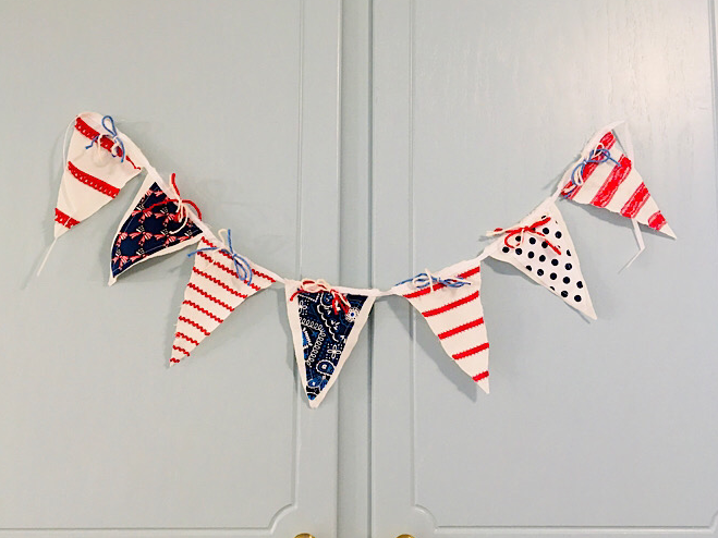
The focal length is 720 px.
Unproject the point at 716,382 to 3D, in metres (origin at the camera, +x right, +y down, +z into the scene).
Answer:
(0.53, 0.17, 1.08)

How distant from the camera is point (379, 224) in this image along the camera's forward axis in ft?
3.54

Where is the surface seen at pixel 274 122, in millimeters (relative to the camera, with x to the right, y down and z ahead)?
(-130, -224, 1085)

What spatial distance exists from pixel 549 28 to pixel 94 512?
3.26 ft

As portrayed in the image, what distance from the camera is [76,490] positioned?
1032 mm

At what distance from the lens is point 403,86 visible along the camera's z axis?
1.10 m

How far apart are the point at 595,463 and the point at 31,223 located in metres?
0.91

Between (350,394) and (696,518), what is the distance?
537 mm

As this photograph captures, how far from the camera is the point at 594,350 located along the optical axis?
108 cm

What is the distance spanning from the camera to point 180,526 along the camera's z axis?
1.04 m

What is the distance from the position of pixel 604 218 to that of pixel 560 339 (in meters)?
0.20

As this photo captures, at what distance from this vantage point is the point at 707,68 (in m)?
1.12

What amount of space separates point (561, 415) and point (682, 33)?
2.06ft

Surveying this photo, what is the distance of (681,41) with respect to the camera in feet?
3.68

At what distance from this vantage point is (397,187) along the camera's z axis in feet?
3.56

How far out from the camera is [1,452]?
40.6 inches

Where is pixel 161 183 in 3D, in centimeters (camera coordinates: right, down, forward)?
(-29, -13, 106)

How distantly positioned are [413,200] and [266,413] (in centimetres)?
38
